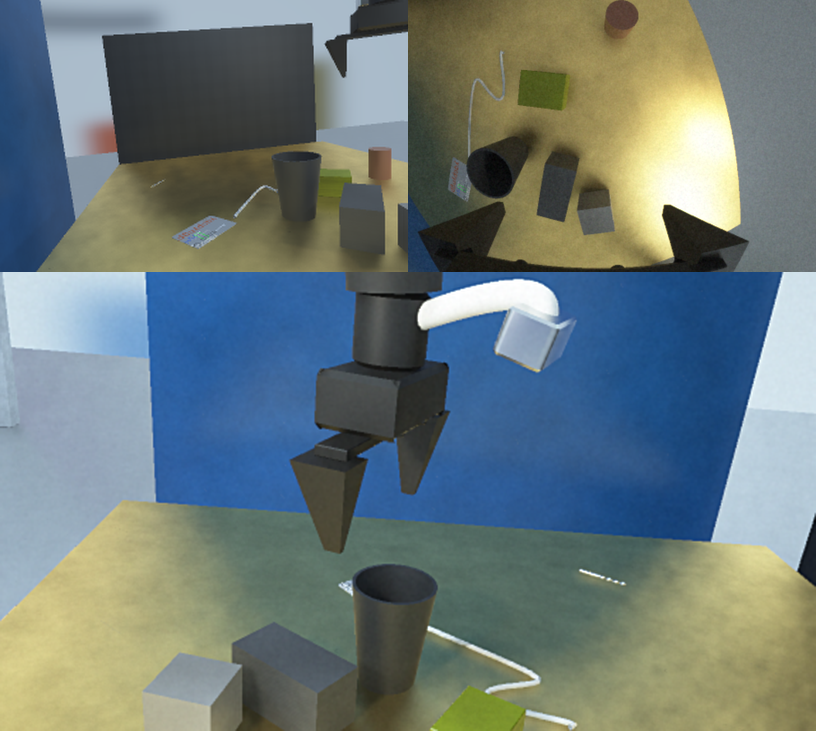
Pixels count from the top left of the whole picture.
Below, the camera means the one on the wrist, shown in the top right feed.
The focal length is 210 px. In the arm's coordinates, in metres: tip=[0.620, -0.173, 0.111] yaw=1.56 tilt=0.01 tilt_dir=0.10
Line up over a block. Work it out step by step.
Block: pixel (557, 186)
Going straight down, the gripper lands at: (590, 132)
Offset right in the image ≈ -0.047 m
Offset up in the image ≈ -0.067 m
Image right, in the arm's axes = (cos(yaw), sin(yaw)) = (cos(1.56), sin(1.56)) = (0.011, 1.000)
Image up, in the arm's axes = (-sin(yaw), cos(yaw)) = (-1.000, 0.011)
Move = offset right × image right + offset up × image up = -0.047 × (0.011, 1.000) + (-0.067) × (-1.000, 0.011) = (0.066, -0.048) m
Goal = tip + move = (0.620, -0.173) + (0.066, -0.048) = (0.686, -0.221) m
Length of the move = √(0.066² + (-0.048)²) = 0.082 m
Lined up before the move (within 0.02 m)? 0.082 ≥ 0.02, so no
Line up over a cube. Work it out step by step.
Cube: pixel (595, 212)
Going straight down, the gripper lands at: (590, 132)
Offset right in the image ≈ 0.008 m
Offset up in the image ≈ -0.112 m
Image right, in the arm's axes = (cos(yaw), sin(yaw)) = (cos(1.56), sin(1.56)) = (0.011, 1.000)
Image up, in the arm's axes = (-sin(yaw), cos(yaw)) = (-1.000, 0.011)
Move = offset right × image right + offset up × image up = 0.008 × (0.011, 1.000) + (-0.112) × (-1.000, 0.011) = (0.112, 0.007) m
Goal = tip + move = (0.620, -0.173) + (0.112, 0.007) = (0.732, -0.166) m
Length of the move = √(0.112² + 0.007²) = 0.112 m
Lined up before the move (within 0.02 m)? 0.112 ≥ 0.02, so no
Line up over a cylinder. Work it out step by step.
Cylinder: pixel (621, 19)
Going straight down, the gripper lands at: (590, 132)
Offset right in the image ≈ 0.039 m
Offset up in the image ≈ 0.155 m
Image right, in the arm's axes = (cos(yaw), sin(yaw)) = (cos(1.56), sin(1.56)) = (0.011, 1.000)
Image up, in the arm's axes = (-sin(yaw), cos(yaw)) = (-1.000, 0.011)
Move = offset right × image right + offset up × image up = 0.039 × (0.011, 1.000) + 0.155 × (-1.000, 0.011) = (-0.155, 0.041) m
Goal = tip + move = (0.620, -0.173) + (-0.155, 0.041) = (0.465, -0.132) m
Length of the move = √((-0.155)² + 0.041²) = 0.160 m
Lined up before the move (within 0.02 m)? 0.160 ≥ 0.02, so no
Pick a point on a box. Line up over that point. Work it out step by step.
Box: pixel (543, 90)
Going straight down, the gripper lands at: (590, 132)
Offset right in the image ≈ -0.061 m
Offset up in the image ≈ 0.067 m
Image right, in the arm's axes = (cos(yaw), sin(yaw)) = (cos(1.56), sin(1.56)) = (0.011, 1.000)
Image up, in the arm's axes = (-sin(yaw), cos(yaw)) = (-1.000, 0.011)
Move = offset right × image right + offset up × image up = -0.061 × (0.011, 1.000) + 0.067 × (-1.000, 0.011) = (-0.068, -0.060) m
Goal = tip + move = (0.620, -0.173) + (-0.068, -0.060) = (0.552, -0.233) m
Length of the move = √((-0.068)² + (-0.060)²) = 0.091 m
Lined up before the move (within 0.02 m)? 0.091 ≥ 0.02, so no
